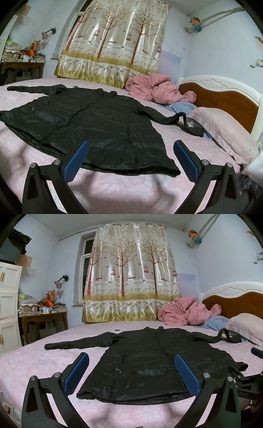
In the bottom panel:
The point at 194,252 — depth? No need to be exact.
Approximately 1.3 meters.

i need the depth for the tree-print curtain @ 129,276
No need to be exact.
The camera is 1.4 meters from the tree-print curtain @ 129,276.

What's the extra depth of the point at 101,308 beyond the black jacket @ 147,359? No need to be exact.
Looks like 1.1 meters.

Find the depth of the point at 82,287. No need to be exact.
I'd estimate 1.6 meters.

